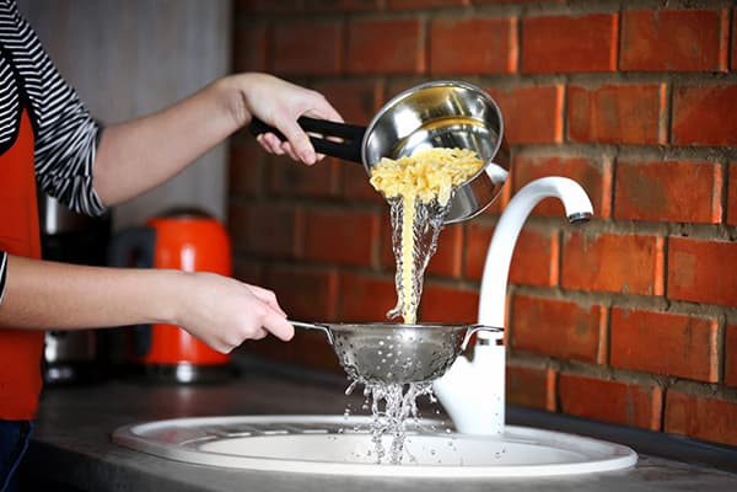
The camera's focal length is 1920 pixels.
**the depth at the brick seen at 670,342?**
The brick seen at 670,342 lies at roughly 2.58 m from the camera.

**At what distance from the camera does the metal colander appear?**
The camera sees the metal colander at a depth of 2.36 m.

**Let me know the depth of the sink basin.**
The estimated depth of the sink basin from the camera is 2.57 m.

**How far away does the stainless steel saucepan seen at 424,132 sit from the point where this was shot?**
From where the picture was taken, the stainless steel saucepan seen at 424,132 is about 2.54 m away.

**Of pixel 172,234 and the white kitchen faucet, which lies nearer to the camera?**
The nearer to the camera, of pixel 172,234 and the white kitchen faucet, is the white kitchen faucet.

